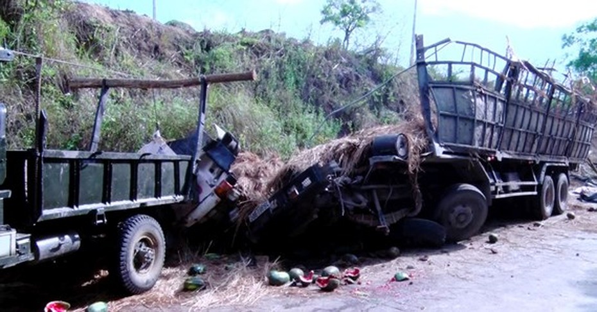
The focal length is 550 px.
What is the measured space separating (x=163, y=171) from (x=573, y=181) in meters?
16.1

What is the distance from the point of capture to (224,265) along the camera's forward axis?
274 inches

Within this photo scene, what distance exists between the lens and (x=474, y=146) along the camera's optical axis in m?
8.37

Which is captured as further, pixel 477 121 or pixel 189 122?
pixel 189 122

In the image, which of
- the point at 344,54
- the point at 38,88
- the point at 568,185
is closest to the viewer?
the point at 38,88

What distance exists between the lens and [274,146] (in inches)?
464

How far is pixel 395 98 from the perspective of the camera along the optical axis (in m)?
18.9

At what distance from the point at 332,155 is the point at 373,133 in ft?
2.55

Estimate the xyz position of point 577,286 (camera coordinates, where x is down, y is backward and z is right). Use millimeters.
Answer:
(1431, -6070, 3056)

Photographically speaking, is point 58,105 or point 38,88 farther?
point 58,105

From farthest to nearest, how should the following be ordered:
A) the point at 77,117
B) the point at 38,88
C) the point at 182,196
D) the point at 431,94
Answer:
the point at 77,117
the point at 431,94
the point at 182,196
the point at 38,88

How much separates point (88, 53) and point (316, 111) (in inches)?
266

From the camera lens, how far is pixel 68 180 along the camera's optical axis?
15.7 ft

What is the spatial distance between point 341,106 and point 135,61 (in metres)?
6.51

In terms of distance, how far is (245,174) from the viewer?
8031 millimetres

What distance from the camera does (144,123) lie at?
10141mm

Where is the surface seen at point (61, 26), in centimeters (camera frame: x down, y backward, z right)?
(-269, -1152, -493)

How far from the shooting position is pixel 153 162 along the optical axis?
6.01m

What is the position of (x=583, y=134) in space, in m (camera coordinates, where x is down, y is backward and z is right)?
(-0.52, -13.27, 6.82)

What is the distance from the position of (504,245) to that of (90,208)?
619 cm

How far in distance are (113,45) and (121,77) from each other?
1442mm

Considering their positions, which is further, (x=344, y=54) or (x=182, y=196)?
(x=344, y=54)

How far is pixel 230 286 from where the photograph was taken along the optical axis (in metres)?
5.97
